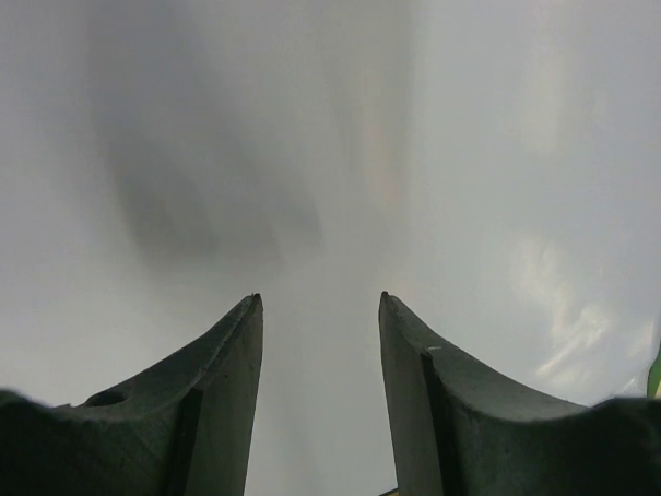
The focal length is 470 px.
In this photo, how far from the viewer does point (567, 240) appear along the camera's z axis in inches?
8.43

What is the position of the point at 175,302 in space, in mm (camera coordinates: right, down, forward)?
(-57, 20, 173)

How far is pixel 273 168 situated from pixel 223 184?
0.056 ft

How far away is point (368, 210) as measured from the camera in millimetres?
176

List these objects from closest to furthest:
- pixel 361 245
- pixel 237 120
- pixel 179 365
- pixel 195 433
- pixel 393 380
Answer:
1. pixel 195 433
2. pixel 179 365
3. pixel 393 380
4. pixel 237 120
5. pixel 361 245

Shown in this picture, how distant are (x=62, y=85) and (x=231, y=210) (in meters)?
0.060

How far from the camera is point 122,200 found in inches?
5.82

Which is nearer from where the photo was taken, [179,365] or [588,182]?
[179,365]

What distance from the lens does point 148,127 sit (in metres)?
0.138

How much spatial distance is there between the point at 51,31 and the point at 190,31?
34 mm

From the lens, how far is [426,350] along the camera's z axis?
98 millimetres

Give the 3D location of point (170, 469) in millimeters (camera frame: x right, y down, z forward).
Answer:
(-20, 28, 60)

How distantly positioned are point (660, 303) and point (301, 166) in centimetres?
21.4

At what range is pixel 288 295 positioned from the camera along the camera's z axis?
0.612ft

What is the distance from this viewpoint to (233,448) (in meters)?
0.098

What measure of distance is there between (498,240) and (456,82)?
0.075m

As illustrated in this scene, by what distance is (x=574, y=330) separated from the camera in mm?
253

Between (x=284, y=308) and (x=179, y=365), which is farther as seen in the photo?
(x=284, y=308)

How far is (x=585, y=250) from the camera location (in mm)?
221

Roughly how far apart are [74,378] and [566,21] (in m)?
0.218

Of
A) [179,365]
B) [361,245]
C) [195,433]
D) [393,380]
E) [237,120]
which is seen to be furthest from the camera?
[361,245]

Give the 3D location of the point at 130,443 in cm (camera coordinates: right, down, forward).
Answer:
(-2.1, 2.0, 4.8)

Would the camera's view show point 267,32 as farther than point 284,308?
No
